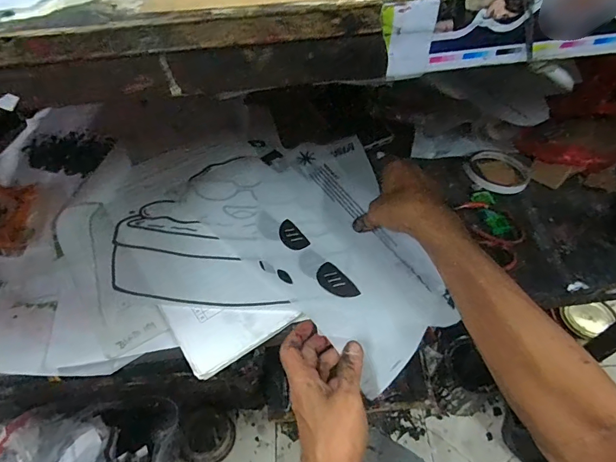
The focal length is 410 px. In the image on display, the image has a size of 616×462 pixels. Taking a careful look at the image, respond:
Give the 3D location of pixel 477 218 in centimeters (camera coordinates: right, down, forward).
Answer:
(21.7, -1.5, 52.4)

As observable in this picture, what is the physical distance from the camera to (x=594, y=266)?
1.557 ft

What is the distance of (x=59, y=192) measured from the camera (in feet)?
1.853

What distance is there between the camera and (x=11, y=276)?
1.605 feet

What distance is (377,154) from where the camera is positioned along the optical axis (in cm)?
61.9

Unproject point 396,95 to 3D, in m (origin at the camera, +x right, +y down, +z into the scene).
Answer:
(0.135, -0.208, 0.629)

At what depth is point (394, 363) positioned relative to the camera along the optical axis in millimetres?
420

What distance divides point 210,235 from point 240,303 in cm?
10.5

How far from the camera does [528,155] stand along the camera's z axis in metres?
0.578

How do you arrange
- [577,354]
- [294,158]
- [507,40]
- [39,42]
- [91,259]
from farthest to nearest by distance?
[294,158], [91,259], [577,354], [507,40], [39,42]

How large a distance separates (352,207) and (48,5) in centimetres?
39.0

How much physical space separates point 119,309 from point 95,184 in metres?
0.206

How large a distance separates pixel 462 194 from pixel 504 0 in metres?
0.379

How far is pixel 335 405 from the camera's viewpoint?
0.333 meters

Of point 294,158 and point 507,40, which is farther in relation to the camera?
point 294,158

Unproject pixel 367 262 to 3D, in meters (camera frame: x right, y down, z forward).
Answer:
(0.070, 0.038, 0.483)

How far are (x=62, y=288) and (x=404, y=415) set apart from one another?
66.6 centimetres

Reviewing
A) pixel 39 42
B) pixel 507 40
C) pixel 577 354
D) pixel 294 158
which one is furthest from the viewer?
pixel 294 158

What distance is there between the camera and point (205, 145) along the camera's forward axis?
61.9cm

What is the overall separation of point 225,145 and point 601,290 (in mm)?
525

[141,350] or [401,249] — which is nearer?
[141,350]

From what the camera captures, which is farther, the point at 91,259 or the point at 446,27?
the point at 91,259

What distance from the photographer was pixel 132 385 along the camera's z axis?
700 mm
